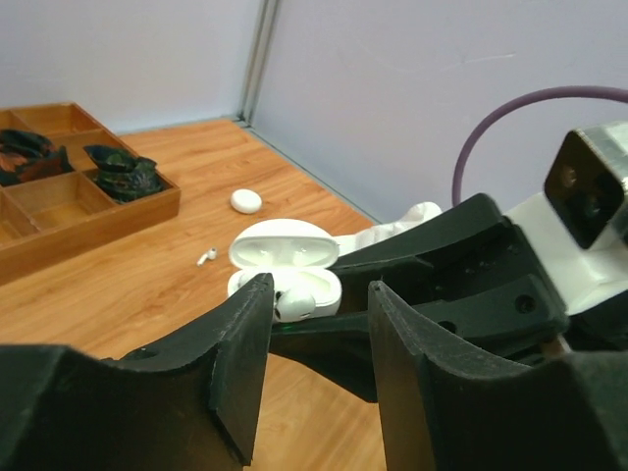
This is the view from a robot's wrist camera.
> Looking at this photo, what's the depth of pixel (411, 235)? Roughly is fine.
188 mm.
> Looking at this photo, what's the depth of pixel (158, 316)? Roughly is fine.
421 mm.
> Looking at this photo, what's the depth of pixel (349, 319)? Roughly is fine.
161 mm.
